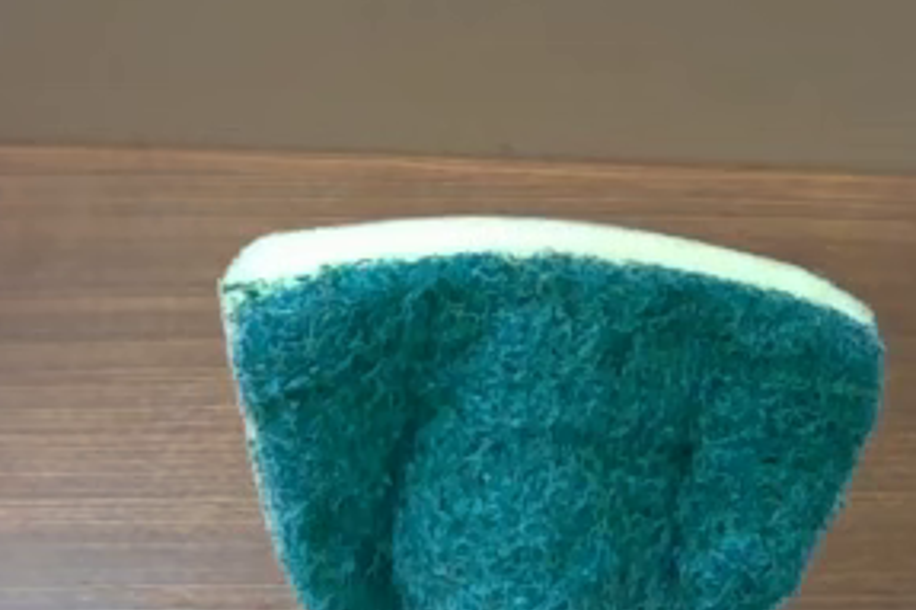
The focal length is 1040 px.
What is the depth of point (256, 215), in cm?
44.8
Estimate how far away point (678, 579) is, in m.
0.09
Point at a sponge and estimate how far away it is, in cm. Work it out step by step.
Position in the image: (563, 404)
Endpoints: (241, 388), (788, 595)
Size in pixels = √((788 - 241)² + (595 - 388)²) = 585 px
True size ≈ 5.2 cm
Depth = focal length × true size / size in pixels = 1040 × 5.2 / 585 = 9.2 cm
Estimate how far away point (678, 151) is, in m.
0.46
